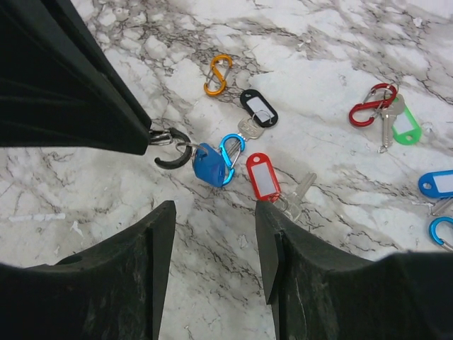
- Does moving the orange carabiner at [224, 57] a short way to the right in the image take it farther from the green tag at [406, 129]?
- No.
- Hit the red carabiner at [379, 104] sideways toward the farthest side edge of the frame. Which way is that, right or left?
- Left.
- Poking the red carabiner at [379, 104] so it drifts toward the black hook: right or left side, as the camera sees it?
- Right.
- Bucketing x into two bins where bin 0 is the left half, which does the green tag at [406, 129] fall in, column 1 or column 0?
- Column 1.
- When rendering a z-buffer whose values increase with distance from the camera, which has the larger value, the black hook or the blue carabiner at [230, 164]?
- The blue carabiner.
